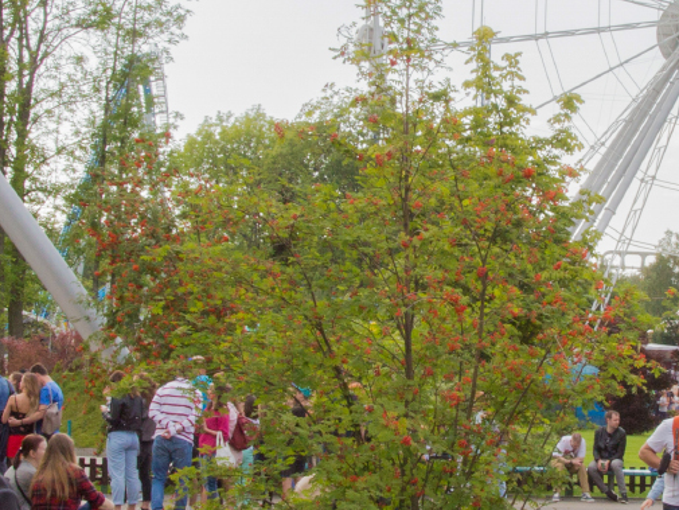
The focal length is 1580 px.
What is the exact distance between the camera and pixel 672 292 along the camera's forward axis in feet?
30.3

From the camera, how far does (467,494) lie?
8.31 meters

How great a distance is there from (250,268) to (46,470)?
3717 mm

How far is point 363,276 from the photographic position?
8.60 meters

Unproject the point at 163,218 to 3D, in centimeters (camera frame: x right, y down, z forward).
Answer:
(-215, -47, 2084)

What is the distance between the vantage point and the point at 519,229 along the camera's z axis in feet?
28.5

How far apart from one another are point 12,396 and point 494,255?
791 centimetres

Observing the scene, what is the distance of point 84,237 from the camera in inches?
941

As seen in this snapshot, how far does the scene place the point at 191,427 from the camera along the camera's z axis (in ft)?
54.9

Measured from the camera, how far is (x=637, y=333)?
9.07 m

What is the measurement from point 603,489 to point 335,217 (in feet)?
49.3

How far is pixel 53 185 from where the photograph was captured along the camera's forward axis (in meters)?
33.6

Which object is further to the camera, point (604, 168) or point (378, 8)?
point (604, 168)

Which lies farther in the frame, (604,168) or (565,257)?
(604,168)

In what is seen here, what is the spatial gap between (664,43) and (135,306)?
481 inches

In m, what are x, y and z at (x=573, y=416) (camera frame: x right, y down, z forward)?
(1.30, 0.91, 8.80)

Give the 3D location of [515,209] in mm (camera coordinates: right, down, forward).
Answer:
(955, -247, 8587)

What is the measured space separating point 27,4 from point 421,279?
26.0 metres

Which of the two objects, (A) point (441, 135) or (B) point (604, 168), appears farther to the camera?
(B) point (604, 168)

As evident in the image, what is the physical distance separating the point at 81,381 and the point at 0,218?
4.52m

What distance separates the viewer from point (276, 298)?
8.70m
